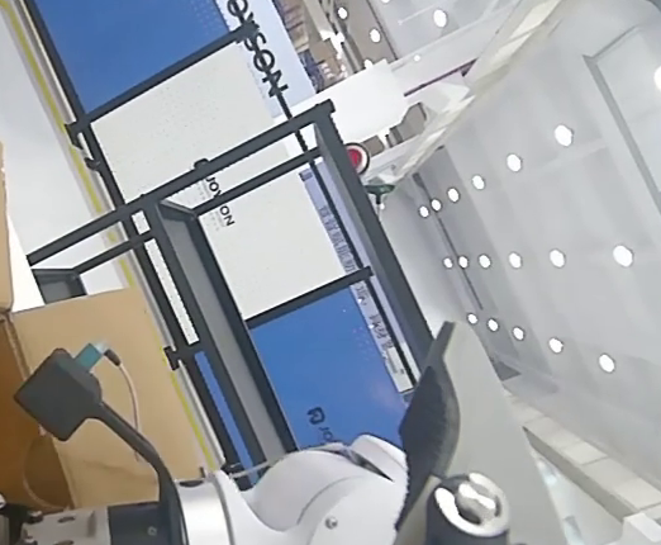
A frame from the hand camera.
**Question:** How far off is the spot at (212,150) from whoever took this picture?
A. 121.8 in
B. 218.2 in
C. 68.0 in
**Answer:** A. 121.8 in

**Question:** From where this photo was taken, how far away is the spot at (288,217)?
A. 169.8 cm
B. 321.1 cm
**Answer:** B. 321.1 cm

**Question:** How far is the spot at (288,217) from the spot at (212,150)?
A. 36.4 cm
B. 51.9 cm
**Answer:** B. 51.9 cm

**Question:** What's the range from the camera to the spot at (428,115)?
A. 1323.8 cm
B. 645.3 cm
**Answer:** B. 645.3 cm

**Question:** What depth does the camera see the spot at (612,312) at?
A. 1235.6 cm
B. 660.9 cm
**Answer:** B. 660.9 cm

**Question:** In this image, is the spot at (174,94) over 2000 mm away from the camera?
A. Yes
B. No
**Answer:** A. Yes

